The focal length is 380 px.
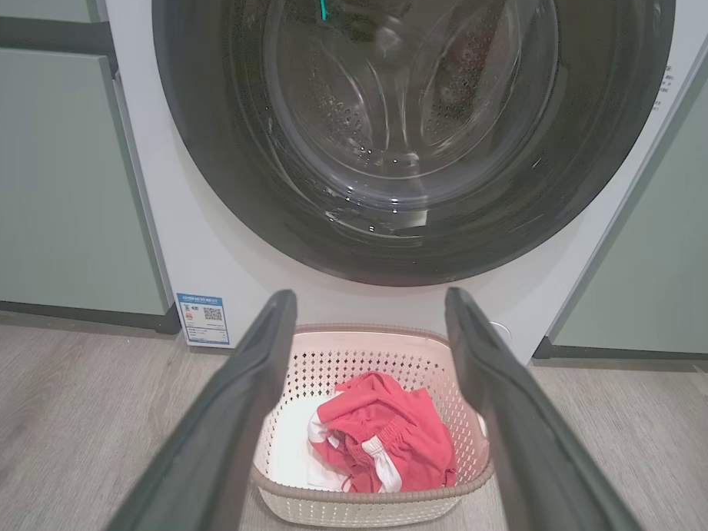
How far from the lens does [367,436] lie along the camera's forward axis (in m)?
0.465

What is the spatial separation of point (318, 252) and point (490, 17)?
0.315 m

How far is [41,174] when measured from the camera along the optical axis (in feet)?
1.630

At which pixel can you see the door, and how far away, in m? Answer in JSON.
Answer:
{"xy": [412, 134], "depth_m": 0.463}

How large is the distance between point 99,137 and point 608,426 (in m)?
0.889

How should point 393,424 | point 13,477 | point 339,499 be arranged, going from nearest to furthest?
point 339,499 → point 393,424 → point 13,477

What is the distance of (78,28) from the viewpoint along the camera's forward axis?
1.318ft

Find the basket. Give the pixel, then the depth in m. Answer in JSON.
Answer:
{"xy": [366, 507], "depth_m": 0.395}

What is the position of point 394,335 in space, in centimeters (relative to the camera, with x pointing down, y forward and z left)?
(10.6, 56.4, -6.3)

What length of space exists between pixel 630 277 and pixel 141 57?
71.0cm

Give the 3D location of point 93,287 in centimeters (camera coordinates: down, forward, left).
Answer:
(3.5, 60.7, 40.5)

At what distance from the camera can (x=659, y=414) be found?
648 mm

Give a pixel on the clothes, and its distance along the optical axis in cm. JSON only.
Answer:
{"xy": [390, 438], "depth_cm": 42.3}

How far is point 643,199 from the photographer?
0.477m

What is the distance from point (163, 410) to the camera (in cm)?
59.7

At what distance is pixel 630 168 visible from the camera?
1.435 feet

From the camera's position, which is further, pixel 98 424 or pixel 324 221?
pixel 98 424

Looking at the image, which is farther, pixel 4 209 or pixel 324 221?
pixel 4 209

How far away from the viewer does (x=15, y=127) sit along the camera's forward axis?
1.519 feet

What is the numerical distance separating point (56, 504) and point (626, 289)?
87.3 centimetres
